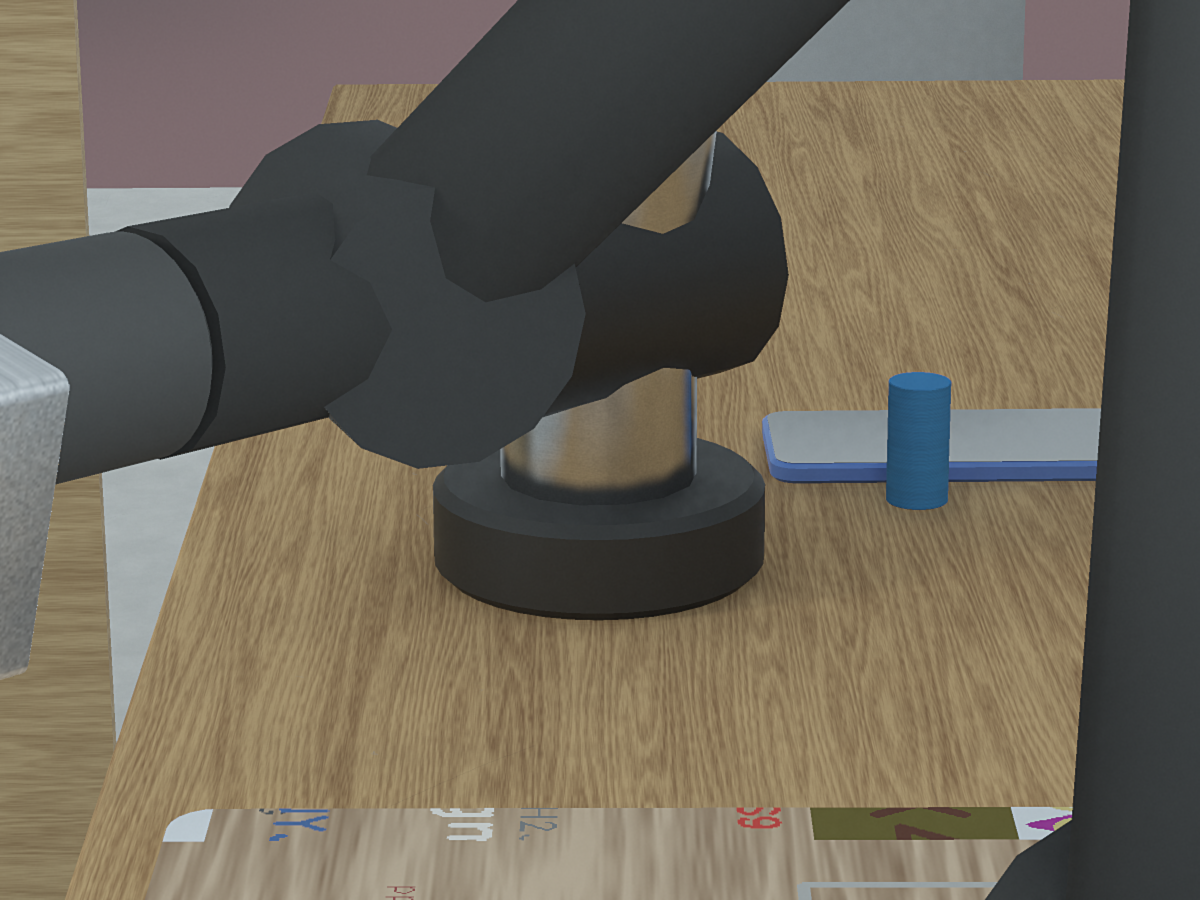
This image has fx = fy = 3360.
As far as I can tell, the surface at (550, 111) is 2.1 ft from the camera.
As far as I can tell, the cylinder at pixel (918, 440) is 4.2 ft from the camera.
As far as I can tell, the phone at pixel (971, 447) is 4.3 ft from the camera.
As far as I can tell, the surface at (828, 336) is 4.9 ft from the camera.
As far as I can tell, the surface at (915, 464) is 4.2 ft from the camera.
As far as I can tell, the surface at (718, 298) is 3.8 ft from the camera.
From where the picture was taken, the surface at (591, 803) is about 3.3 ft away.
Relative to the camera, the surface at (752, 619) sits at a depth of 3.8 ft.
